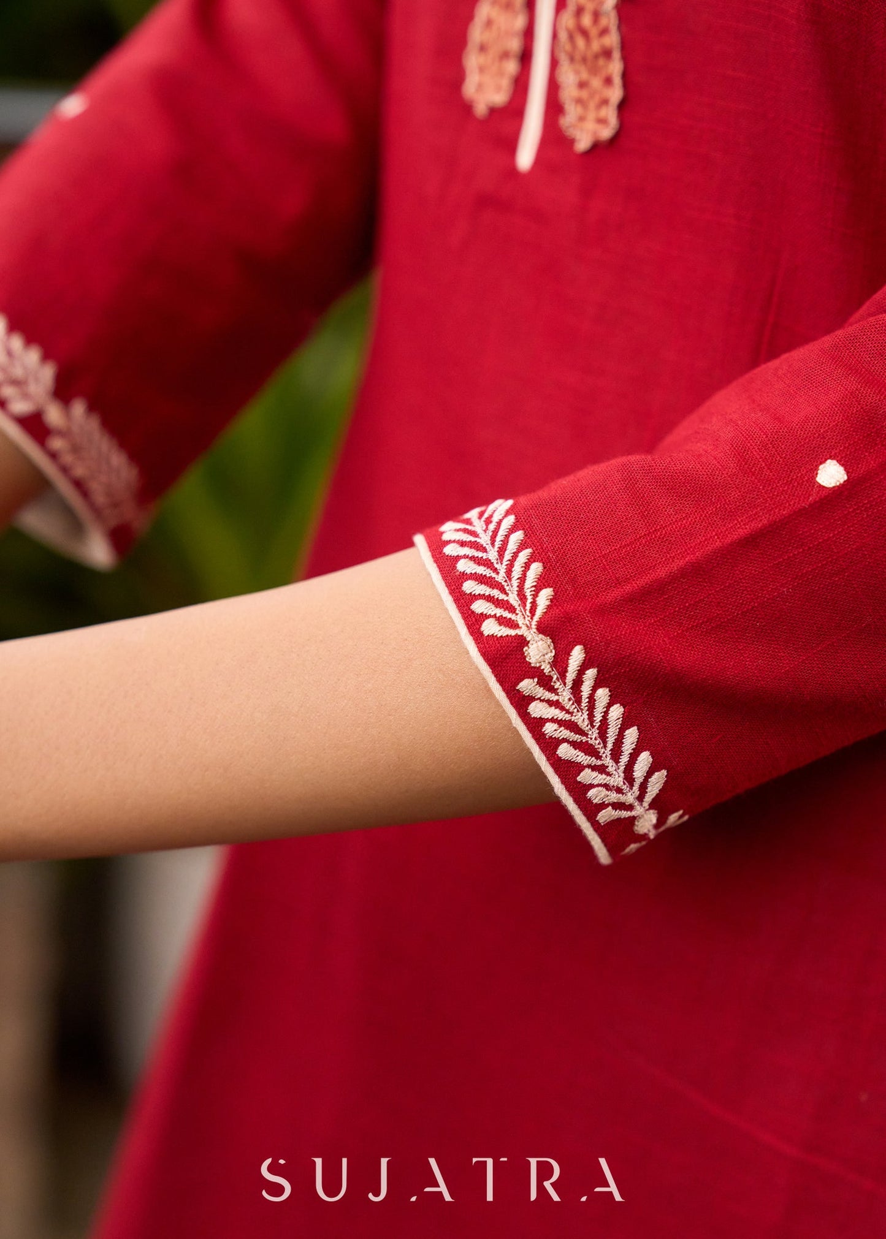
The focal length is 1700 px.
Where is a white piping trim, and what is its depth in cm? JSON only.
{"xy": [509, 708], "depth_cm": 55.1}
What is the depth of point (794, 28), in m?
0.615
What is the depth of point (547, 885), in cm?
72.0
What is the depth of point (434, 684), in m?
0.555
